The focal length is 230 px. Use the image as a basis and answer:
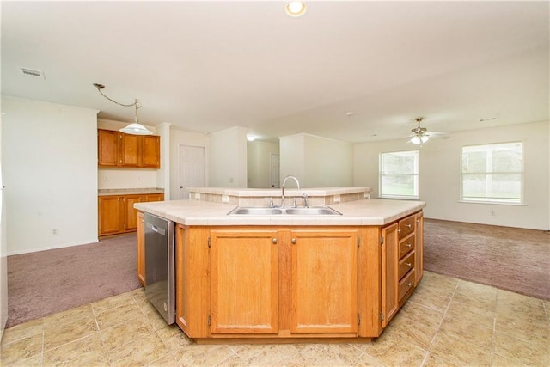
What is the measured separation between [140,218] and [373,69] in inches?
120

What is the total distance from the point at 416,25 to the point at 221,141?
4789 millimetres

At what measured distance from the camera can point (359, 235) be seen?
159 centimetres

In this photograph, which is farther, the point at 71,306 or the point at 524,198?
the point at 524,198

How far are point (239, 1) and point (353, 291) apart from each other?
2202 mm

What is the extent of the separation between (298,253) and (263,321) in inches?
20.9

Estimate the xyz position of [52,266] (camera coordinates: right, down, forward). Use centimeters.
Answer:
(-296, 111, 304)

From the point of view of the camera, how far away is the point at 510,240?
4.25m

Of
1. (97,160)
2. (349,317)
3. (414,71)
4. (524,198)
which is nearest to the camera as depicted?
(349,317)

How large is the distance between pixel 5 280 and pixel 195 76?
106 inches

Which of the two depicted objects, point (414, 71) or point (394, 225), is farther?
point (414, 71)

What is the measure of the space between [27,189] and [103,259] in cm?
179

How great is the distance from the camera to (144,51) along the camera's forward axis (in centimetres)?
223

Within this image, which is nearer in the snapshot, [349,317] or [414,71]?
[349,317]

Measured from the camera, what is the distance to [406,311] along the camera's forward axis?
2029 mm

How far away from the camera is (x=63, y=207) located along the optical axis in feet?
12.8

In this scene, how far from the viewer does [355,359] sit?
1494mm

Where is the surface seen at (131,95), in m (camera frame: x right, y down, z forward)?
(-2.15, -1.31, 3.41)

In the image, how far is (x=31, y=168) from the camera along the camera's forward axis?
11.9 feet

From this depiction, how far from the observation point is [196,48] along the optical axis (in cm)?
220

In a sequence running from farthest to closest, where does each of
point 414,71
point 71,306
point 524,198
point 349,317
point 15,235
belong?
1. point 524,198
2. point 15,235
3. point 414,71
4. point 71,306
5. point 349,317

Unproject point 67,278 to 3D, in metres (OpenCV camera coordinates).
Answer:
(-2.44, 1.12, 2.68)

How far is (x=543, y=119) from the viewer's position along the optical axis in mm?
4750
